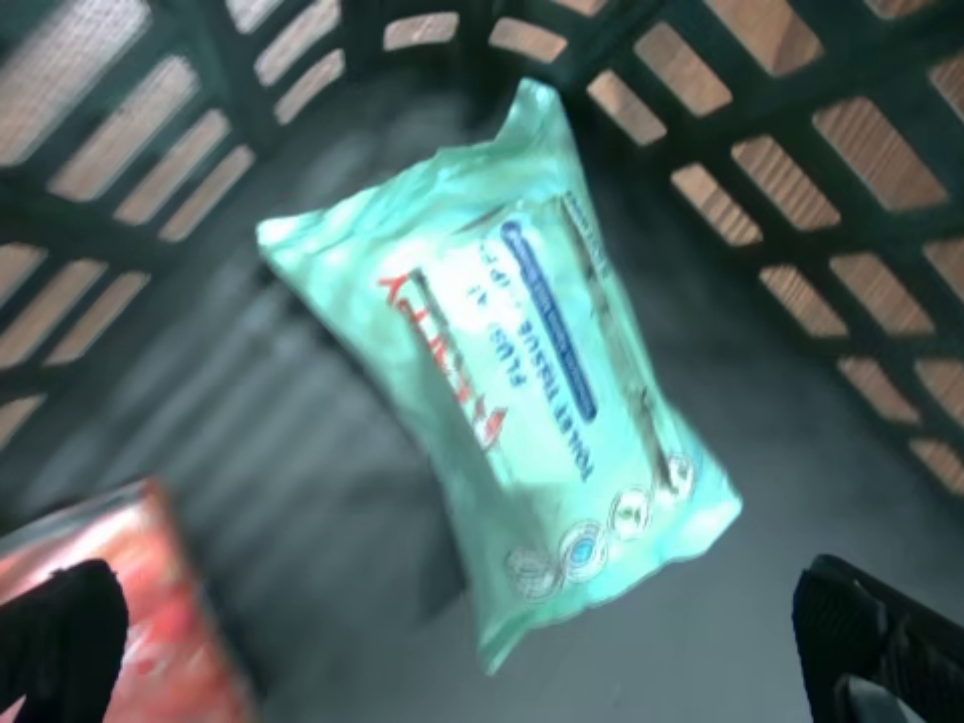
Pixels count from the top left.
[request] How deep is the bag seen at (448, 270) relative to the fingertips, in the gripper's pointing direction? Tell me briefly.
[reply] 6.3 centimeters.
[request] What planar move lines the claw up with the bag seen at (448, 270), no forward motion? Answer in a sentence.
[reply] Correction is 0.2 centimeters to the left and 2.9 centimeters up.
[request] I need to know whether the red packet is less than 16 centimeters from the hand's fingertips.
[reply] Yes
